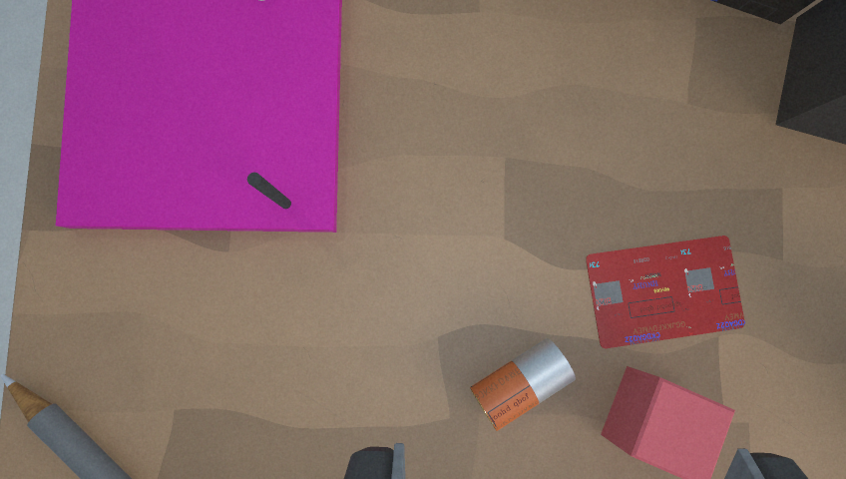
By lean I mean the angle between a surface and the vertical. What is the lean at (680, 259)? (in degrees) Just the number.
90
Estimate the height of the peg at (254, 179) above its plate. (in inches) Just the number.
2.5
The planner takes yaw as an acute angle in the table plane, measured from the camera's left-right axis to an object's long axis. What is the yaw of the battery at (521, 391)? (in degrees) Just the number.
31
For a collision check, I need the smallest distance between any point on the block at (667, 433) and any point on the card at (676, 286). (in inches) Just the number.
0.4
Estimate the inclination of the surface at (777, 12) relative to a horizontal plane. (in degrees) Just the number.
90
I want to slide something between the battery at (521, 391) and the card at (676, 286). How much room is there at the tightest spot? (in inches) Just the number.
1.0
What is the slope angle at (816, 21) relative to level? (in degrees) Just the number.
90
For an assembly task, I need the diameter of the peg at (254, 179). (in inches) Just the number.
0.2
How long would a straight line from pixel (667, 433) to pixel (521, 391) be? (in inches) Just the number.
2.8
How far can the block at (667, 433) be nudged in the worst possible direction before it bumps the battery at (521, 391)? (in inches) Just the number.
1.2
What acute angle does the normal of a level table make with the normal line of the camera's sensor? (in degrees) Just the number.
6
